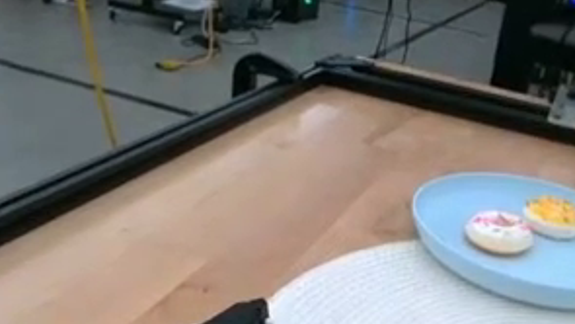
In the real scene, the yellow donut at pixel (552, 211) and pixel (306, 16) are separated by 4.64 meters, point to point.
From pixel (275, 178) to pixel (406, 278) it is 0.17 meters.
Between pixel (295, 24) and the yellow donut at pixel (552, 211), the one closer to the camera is the yellow donut at pixel (552, 211).
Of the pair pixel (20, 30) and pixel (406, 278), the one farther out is pixel (20, 30).
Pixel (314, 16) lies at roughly 5.13 meters from the camera.
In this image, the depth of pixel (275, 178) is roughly 0.54 meters.
